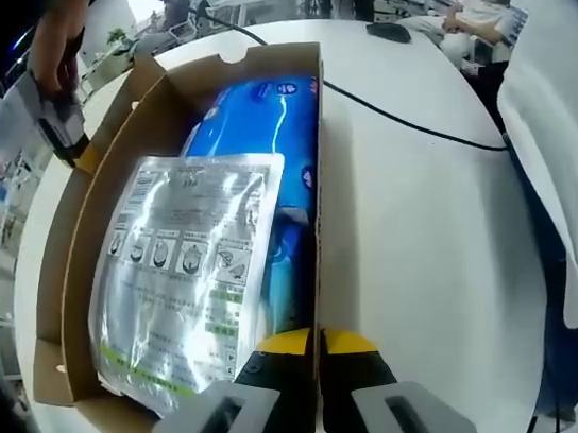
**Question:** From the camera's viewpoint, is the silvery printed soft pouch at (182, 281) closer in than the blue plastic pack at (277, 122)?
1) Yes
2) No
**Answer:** 1

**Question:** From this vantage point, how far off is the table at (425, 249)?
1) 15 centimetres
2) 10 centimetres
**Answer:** 1

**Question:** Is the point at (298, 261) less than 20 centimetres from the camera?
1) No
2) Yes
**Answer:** 2

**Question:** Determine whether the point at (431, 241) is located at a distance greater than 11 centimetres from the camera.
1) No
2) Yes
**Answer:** 2

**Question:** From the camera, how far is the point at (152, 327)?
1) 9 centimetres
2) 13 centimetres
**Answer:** 1

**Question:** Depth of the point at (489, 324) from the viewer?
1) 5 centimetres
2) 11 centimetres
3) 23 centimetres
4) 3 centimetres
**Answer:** 2

